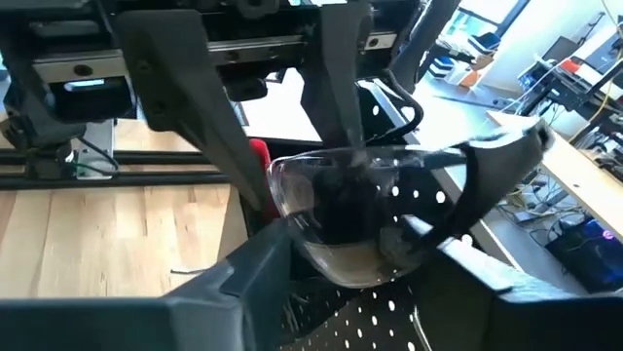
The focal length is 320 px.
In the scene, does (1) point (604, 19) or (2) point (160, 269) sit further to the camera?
(1) point (604, 19)

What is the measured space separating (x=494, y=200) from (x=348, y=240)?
4.3 cm

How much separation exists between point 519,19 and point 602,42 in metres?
1.672

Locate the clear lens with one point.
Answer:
[321,243]

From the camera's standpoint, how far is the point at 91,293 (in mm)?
434

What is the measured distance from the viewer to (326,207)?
0.101 meters

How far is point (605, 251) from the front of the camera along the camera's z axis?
7.427 ft

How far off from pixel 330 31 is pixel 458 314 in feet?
0.397

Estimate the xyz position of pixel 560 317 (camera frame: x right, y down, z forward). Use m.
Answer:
(0.034, 0.020, 0.044)

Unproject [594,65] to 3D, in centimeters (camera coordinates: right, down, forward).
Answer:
(212.6, -85.2, 241.2)

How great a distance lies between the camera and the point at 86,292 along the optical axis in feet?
1.420

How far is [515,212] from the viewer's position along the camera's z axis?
9.039 ft

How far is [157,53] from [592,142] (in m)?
3.295

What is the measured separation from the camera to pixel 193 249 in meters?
0.536

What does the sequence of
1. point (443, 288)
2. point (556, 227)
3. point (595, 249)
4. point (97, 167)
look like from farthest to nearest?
point (556, 227), point (595, 249), point (97, 167), point (443, 288)

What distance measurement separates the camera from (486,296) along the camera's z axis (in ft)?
0.197

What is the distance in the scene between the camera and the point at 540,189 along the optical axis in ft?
9.916

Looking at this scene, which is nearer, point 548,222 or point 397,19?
point 397,19
